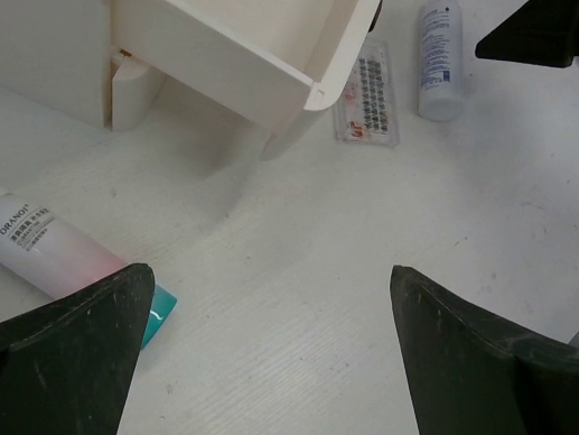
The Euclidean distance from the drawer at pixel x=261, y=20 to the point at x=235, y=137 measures 0.101 metres.
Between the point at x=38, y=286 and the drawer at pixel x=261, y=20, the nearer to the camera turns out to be the point at x=38, y=286.
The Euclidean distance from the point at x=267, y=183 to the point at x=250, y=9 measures 0.137 metres.
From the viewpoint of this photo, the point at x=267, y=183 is 0.383 metres away.
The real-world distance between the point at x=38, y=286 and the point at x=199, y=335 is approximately 0.116 metres.
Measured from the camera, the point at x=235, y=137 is 0.383 metres away.
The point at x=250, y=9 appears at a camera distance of 0.316 metres.
